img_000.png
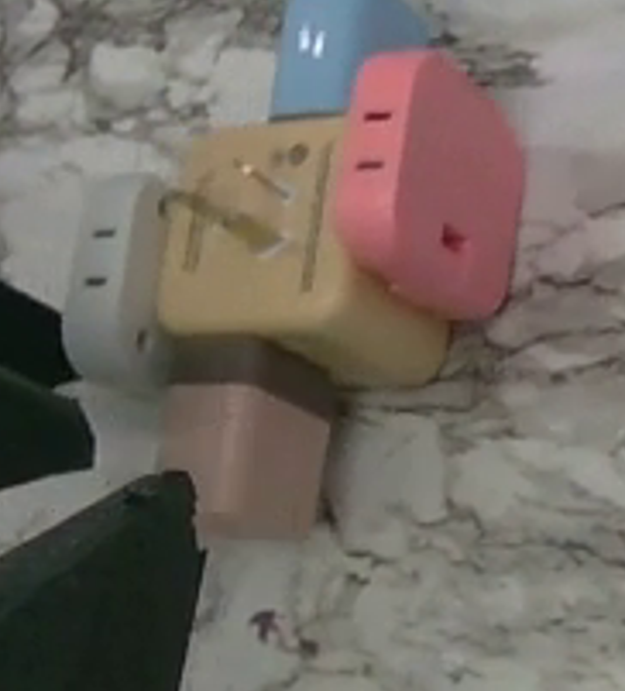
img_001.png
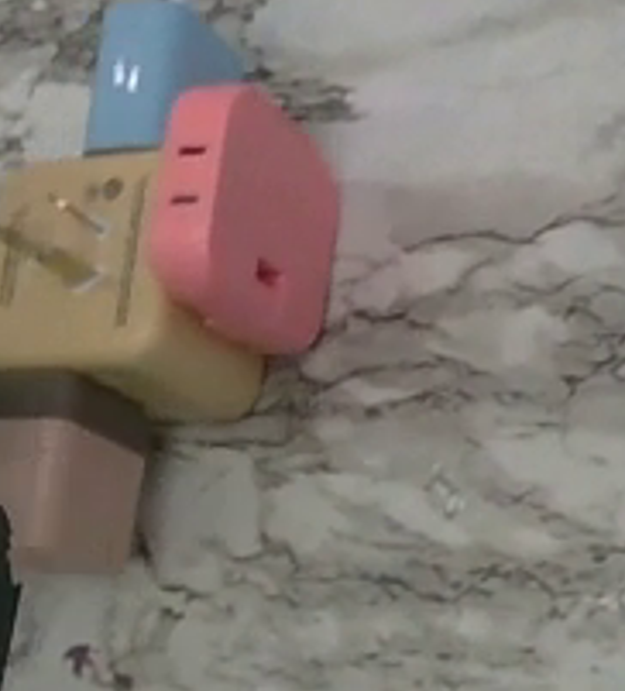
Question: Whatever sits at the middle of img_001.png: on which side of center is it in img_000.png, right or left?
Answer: Right

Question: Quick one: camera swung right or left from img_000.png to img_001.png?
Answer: Right

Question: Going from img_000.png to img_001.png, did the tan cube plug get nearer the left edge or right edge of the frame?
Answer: Left edge

